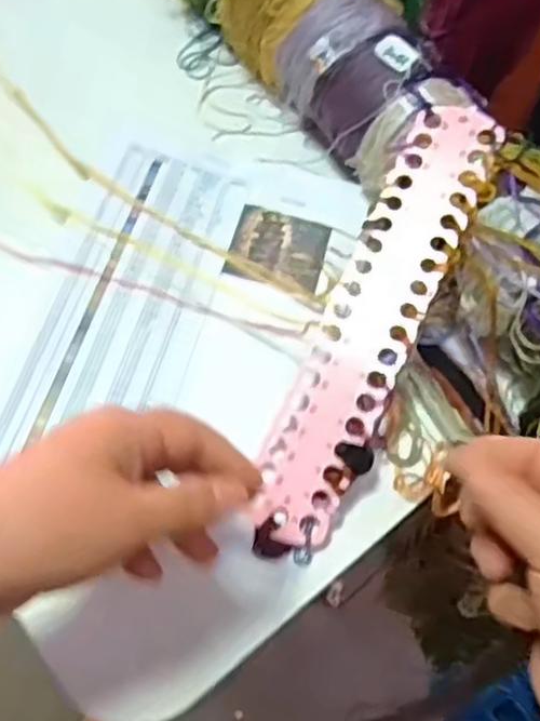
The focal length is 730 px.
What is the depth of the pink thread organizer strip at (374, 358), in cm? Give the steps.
Edges: (473, 102), (272, 557)
Actual span ≈ 31.2 cm
Apparent span = √((473 - 272)² + (557 - 102)²) = 497 px
Distance from the camera = focal length × actual span / apparent span = 730 × 31.2 / 497 = 45.8 cm
